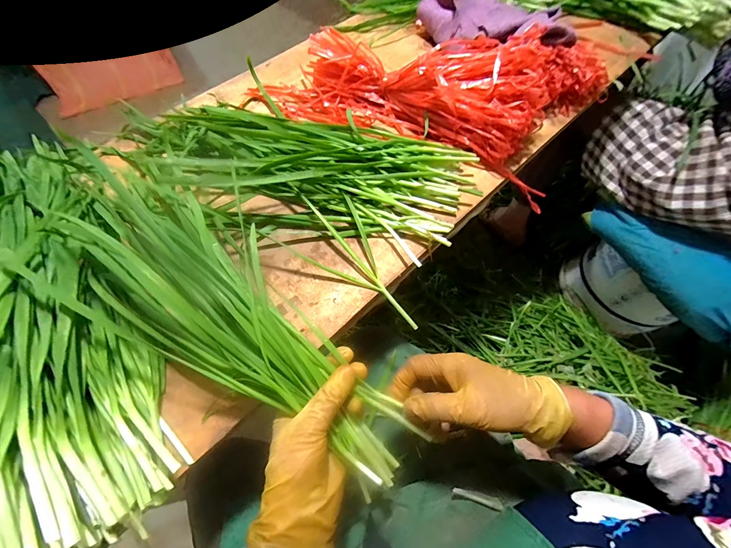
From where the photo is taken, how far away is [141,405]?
0.28 meters

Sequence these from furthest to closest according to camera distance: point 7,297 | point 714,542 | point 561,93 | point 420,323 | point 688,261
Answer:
point 420,323 → point 688,261 → point 561,93 → point 7,297 → point 714,542

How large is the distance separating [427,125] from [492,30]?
0.669 ft

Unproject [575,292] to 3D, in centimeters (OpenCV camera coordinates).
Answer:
(65.1, 5.7, 95.3)

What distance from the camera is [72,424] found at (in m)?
0.24

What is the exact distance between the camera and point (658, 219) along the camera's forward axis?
1.969 feet

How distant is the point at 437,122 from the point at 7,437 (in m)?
0.53

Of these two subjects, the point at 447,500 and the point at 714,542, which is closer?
the point at 714,542

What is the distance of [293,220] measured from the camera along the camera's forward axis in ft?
1.24

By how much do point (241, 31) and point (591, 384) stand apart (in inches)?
88.08

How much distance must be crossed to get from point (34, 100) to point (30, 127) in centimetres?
14.9

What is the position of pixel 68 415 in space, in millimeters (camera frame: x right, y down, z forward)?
(-238, 113, 247)

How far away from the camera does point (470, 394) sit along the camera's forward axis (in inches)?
10.32

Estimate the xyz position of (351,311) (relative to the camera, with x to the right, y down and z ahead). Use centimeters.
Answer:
(-1.5, 4.1, 33.2)

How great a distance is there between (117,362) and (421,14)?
0.69 m

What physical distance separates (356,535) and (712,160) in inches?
30.51

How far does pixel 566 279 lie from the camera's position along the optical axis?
0.97 metres

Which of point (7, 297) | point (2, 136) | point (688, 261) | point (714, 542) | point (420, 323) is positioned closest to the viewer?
point (714, 542)

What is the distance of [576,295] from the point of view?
95.2 centimetres

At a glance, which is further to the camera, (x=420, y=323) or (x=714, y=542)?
(x=420, y=323)

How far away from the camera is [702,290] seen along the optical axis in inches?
22.31

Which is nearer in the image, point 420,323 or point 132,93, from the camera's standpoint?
point 420,323

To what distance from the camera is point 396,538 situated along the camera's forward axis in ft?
0.92
